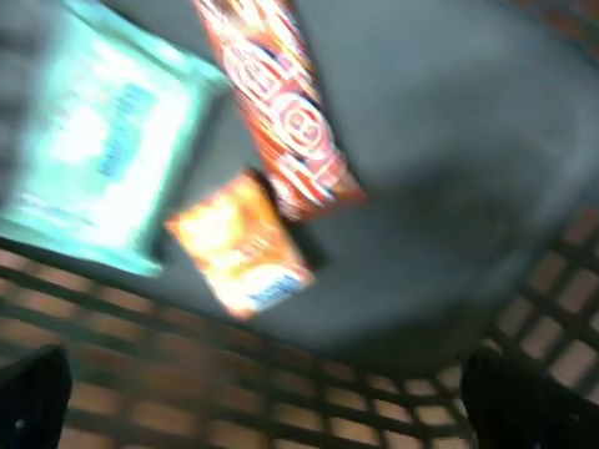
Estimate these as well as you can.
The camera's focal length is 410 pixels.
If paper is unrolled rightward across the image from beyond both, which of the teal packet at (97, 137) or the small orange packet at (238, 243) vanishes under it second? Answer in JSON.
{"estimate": "the small orange packet"}
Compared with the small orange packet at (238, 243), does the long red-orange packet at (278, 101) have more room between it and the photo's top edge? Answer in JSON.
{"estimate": "no"}
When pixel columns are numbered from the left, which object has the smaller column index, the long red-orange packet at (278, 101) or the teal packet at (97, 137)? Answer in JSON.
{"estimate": "the teal packet"}
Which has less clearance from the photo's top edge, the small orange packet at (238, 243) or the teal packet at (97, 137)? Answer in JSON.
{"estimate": "the teal packet"}
